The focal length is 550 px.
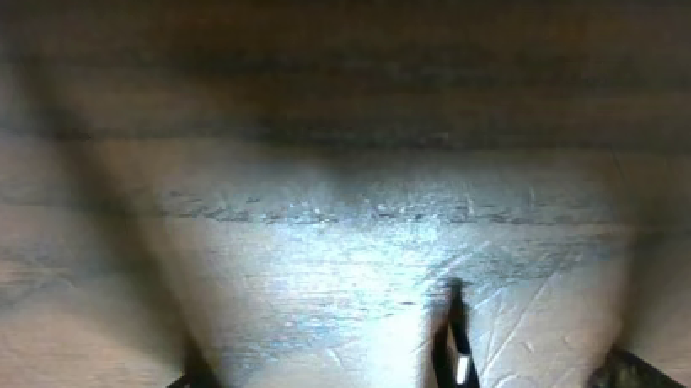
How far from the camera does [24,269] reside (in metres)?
0.080

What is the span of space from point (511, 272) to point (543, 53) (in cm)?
3.3

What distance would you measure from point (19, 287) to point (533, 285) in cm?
7.6

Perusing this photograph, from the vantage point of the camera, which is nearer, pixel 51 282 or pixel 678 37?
pixel 678 37

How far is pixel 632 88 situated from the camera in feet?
0.202

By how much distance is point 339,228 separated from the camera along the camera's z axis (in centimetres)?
7.5

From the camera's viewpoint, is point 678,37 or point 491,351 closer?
point 678,37

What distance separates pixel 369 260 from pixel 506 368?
1.37 inches

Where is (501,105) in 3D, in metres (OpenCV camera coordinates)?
(0.019, -0.010, 0.064)

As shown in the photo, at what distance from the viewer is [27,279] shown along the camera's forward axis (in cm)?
8.1

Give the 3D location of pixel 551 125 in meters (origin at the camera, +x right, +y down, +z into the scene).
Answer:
(0.025, -0.008, 0.065)

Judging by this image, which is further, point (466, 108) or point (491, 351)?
point (491, 351)

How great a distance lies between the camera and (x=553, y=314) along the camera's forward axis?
0.274ft

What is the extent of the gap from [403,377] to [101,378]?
0.168 feet

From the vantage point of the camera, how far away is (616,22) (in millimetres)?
58

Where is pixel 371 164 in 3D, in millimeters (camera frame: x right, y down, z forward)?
(3, -4, 69)

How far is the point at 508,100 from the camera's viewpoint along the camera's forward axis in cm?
6.3

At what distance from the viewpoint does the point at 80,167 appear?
7.0 centimetres

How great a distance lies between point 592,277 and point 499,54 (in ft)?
0.128

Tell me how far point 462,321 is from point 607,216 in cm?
2.7

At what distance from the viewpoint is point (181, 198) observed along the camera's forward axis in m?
0.073
